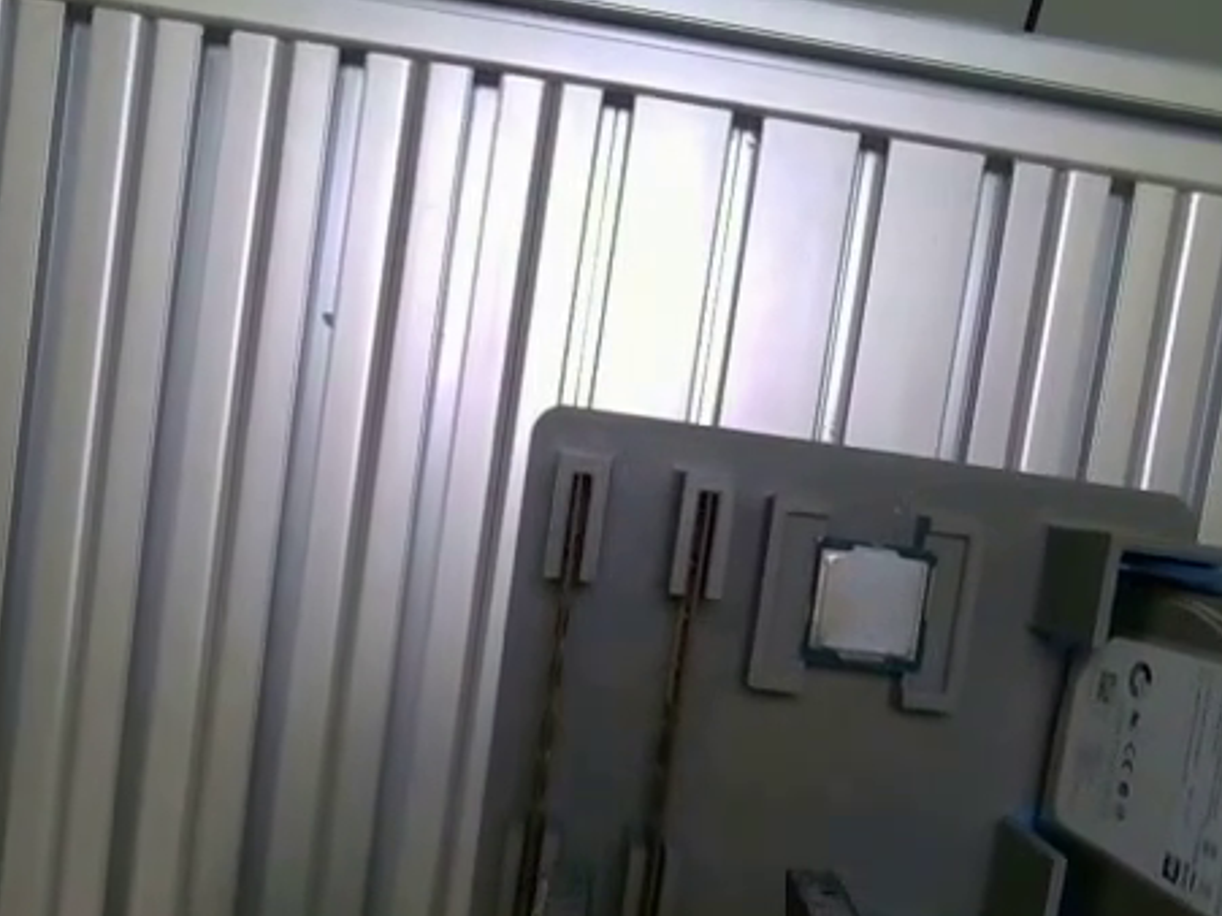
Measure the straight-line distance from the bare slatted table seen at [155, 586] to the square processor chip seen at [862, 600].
21.2 centimetres.
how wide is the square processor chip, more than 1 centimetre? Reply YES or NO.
YES.
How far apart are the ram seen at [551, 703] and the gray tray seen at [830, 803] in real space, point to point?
9.2 centimetres.
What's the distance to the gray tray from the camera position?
33.0 centimetres.
